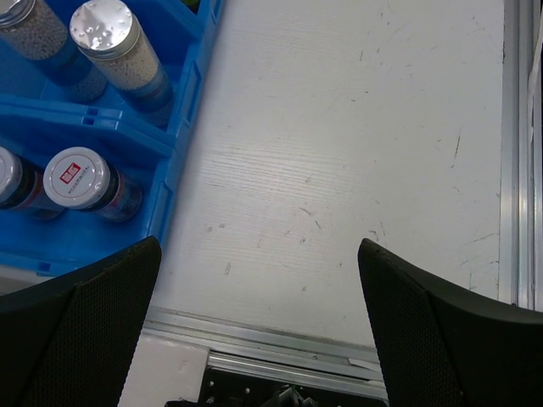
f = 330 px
[request] Is the point at x=469, y=171 less than 70 cm out from the lens?
[reply] yep
[request] distance camera the point at x=142, y=149
[reply] about 34.4 cm
[request] what is distance of the point at x=379, y=346 to the camera
[reply] about 11.9 cm
[request] Say whether the point at x=291, y=190 is located less than 20 cm from the camera that shot this.
[reply] nope
[request] depth of the point at x=53, y=213
[reply] about 39.8 cm
[request] Check whether the distance from the camera to the point at x=249, y=41 exceeds 66 cm.
[reply] nope
[request] Tell me the distance from the camera to the point at x=283, y=49.
[reply] about 44.8 cm
[request] Any idea how far the point at x=249, y=41 is from the point at x=379, y=346?
[reply] about 44.0 cm
